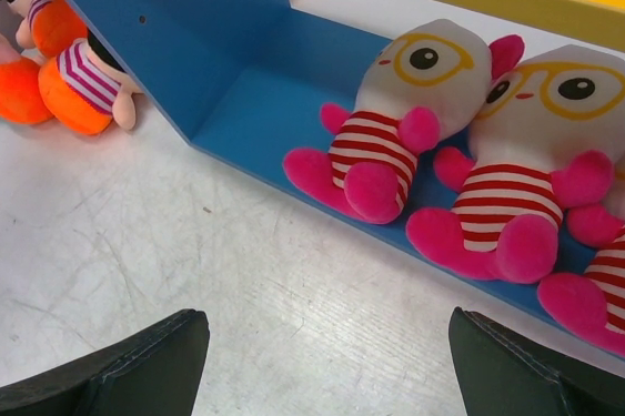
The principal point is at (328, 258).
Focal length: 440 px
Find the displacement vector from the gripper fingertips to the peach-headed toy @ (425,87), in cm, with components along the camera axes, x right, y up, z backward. 7.5, 14.5, -17.2
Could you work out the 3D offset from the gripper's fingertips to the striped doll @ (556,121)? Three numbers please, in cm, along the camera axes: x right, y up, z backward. 15.7, 11.1, -14.3
